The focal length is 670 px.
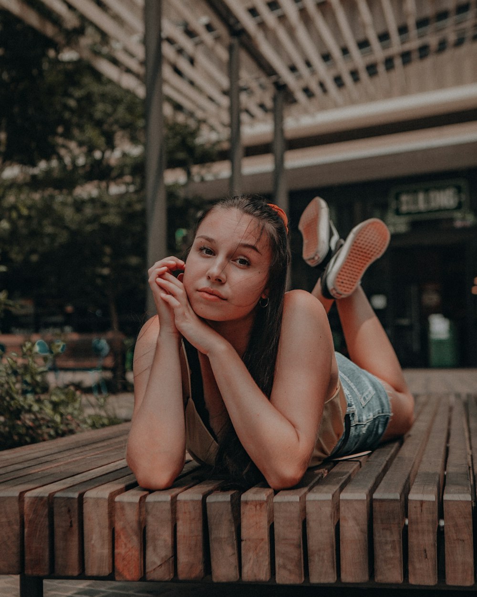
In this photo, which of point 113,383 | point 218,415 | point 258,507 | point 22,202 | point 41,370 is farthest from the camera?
point 113,383

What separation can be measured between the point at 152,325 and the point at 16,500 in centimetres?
71

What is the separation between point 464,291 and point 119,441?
10732 mm

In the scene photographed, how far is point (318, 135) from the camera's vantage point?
42.7 feet

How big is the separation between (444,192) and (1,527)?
12.2m

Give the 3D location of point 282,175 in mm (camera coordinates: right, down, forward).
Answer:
(606, -1706, 9250)

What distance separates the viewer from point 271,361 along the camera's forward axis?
6.64 feet

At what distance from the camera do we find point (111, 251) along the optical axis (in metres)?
9.70

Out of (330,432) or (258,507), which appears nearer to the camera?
(258,507)

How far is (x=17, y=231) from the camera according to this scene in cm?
794

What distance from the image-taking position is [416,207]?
13.0 meters

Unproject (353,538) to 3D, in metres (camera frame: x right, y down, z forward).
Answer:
(0.29, 0.60, 1.67)

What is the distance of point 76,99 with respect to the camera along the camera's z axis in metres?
7.07

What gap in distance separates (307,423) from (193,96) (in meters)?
7.86

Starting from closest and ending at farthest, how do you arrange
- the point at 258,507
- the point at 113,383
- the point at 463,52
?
the point at 258,507, the point at 113,383, the point at 463,52

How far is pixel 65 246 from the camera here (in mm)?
9477

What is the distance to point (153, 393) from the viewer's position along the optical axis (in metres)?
1.98

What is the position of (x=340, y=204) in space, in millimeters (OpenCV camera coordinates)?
(2094, -1918, 13633)

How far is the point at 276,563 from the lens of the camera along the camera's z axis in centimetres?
169

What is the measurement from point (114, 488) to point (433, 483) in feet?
2.91

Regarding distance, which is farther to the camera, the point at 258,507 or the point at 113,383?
the point at 113,383

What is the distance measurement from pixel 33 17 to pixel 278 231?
203 inches

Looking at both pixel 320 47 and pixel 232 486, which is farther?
pixel 320 47
